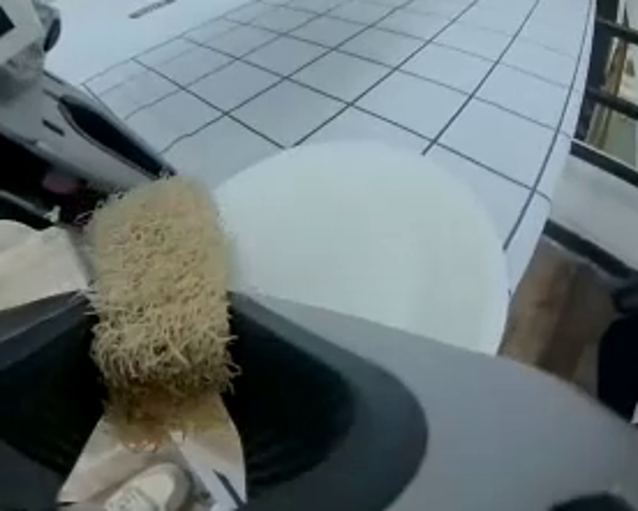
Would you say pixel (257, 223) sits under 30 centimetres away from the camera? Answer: Yes.
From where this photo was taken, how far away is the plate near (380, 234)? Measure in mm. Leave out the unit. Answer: 192
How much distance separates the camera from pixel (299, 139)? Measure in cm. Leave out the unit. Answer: 23.4
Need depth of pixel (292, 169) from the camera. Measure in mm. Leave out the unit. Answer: 210
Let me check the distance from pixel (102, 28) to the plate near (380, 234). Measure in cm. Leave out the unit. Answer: 50.8
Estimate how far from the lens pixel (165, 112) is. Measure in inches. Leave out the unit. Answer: 10.0
